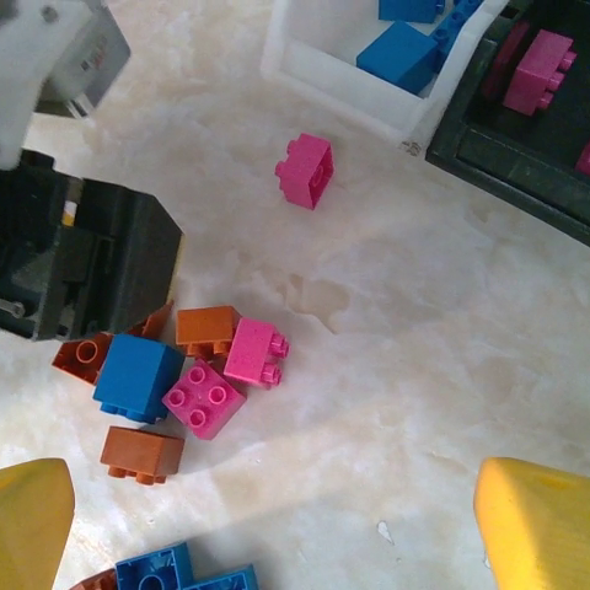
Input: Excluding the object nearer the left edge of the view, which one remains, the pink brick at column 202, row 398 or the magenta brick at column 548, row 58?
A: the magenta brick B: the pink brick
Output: A
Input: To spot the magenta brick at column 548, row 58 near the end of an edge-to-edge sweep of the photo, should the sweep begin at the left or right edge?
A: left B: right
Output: A
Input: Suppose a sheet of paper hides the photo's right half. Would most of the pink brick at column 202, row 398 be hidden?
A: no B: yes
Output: A
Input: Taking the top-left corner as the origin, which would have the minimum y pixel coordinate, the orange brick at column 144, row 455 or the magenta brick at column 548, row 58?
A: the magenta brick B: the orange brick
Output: A
